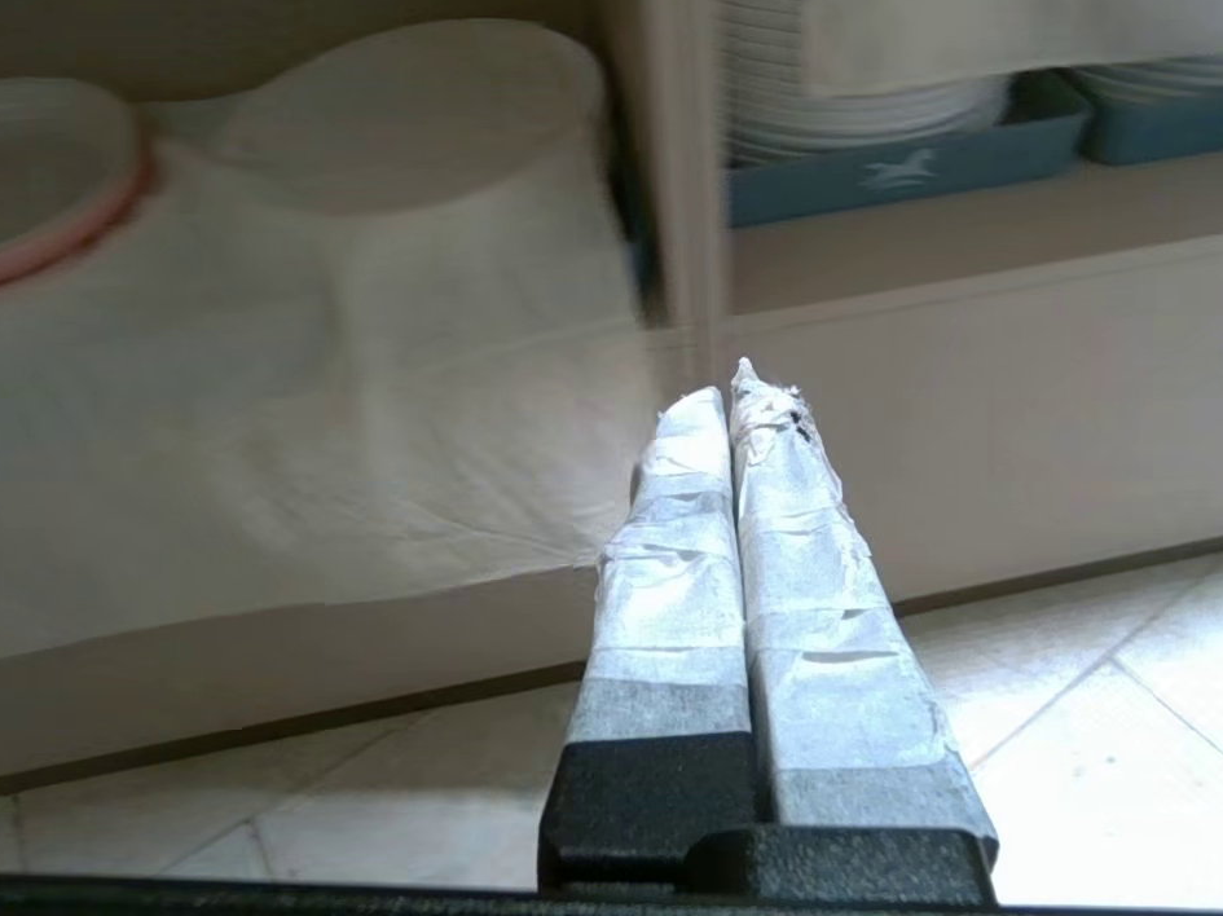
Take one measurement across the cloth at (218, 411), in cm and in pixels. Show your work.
Actual size ≈ 34.6 cm
Opposite edges: (164, 107), (253, 609)
Size in the image = sqrt((253 - 164)^2 + (609 - 107)^2) = 510 px
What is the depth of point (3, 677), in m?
0.630
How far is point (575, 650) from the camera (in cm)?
73.0
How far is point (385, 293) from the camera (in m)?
0.453
